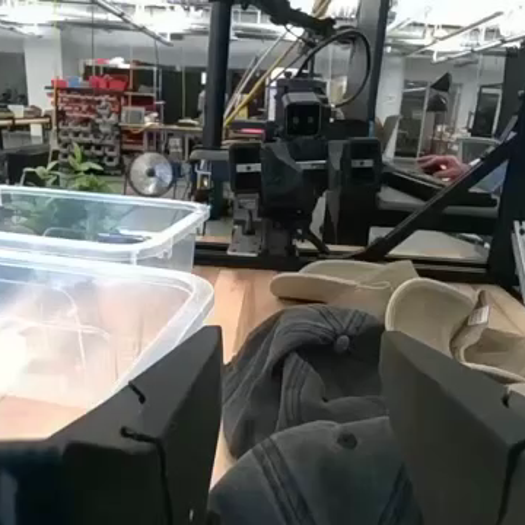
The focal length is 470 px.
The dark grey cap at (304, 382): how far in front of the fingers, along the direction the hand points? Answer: Around 0.202m.
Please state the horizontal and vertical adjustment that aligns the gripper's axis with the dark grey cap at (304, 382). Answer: 0.018m to the right and 0.144m down.
